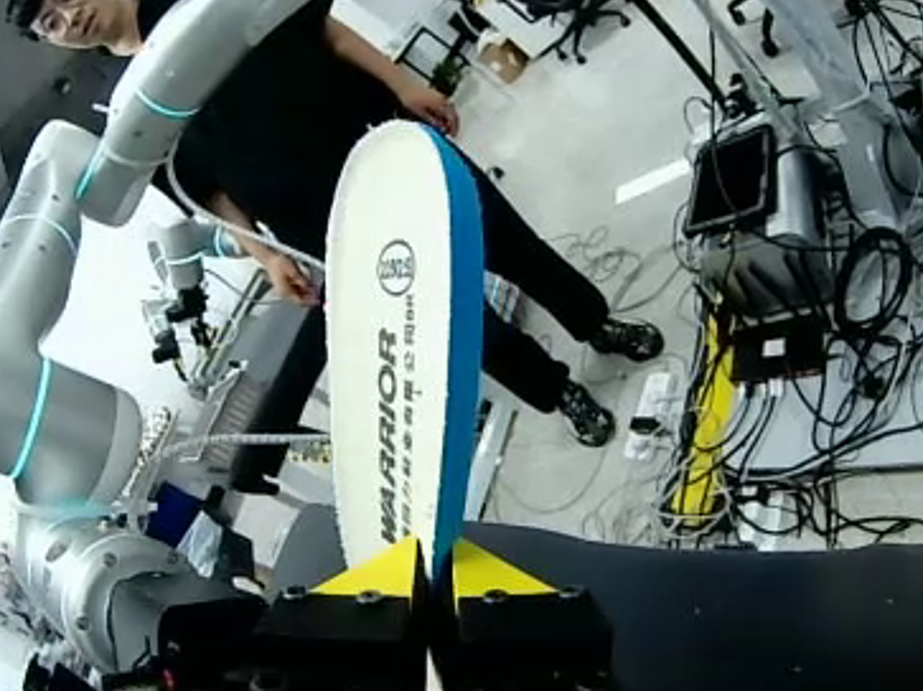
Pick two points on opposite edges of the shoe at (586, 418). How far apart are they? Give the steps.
Actual size: about 17.9 cm
Edge pixels: (562, 394), (609, 441)
Size in the image = sqrt((609 - 562)^2 + (441 - 394)^2) = 66 px
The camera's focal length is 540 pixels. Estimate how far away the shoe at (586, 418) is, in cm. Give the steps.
Depth = focal length * actual size / size in the image = 540 * 17.9 / 66 = 146.5 cm
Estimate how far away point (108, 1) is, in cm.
68.7
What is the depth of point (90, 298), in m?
3.886
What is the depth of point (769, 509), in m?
0.839
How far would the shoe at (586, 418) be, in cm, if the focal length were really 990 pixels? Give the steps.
Depth = focal length * actual size / size in the image = 990 * 17.9 / 66 = 268.5 cm
